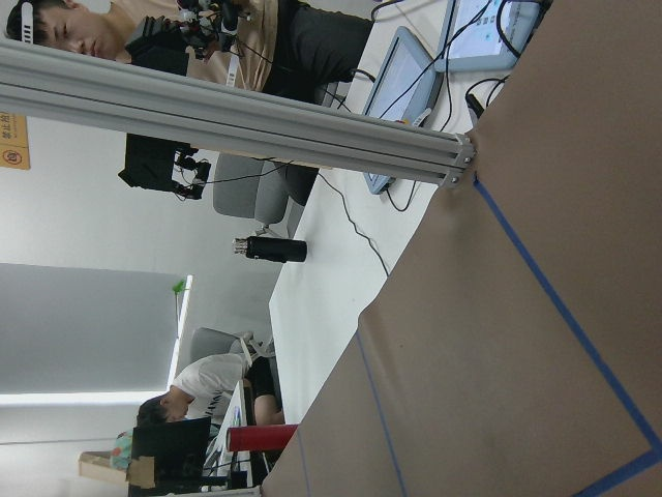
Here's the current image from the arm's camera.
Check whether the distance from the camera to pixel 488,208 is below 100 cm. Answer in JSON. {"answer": true}
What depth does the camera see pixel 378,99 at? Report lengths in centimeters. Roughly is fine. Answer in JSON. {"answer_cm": 106}
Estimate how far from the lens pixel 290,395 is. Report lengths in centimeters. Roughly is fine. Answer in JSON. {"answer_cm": 154}
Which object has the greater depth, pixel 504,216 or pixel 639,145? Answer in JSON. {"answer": "pixel 504,216"}
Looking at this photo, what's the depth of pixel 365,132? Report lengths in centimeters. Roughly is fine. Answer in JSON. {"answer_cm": 55}
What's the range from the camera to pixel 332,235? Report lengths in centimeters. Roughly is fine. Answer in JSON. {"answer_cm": 132}
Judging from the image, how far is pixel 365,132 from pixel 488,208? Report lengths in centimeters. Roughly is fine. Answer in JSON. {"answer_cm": 18}
